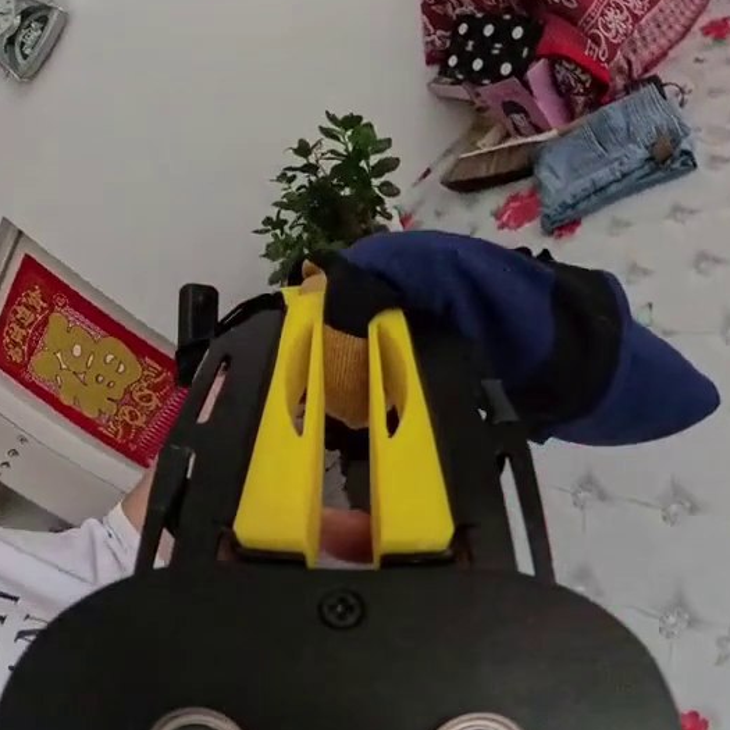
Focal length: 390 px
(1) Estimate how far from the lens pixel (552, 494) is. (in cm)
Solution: About 50 cm
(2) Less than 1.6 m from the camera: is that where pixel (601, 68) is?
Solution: Yep
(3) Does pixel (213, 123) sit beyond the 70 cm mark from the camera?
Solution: Yep
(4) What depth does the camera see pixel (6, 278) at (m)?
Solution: About 1.32 m
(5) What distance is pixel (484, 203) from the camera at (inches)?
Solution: About 39 in
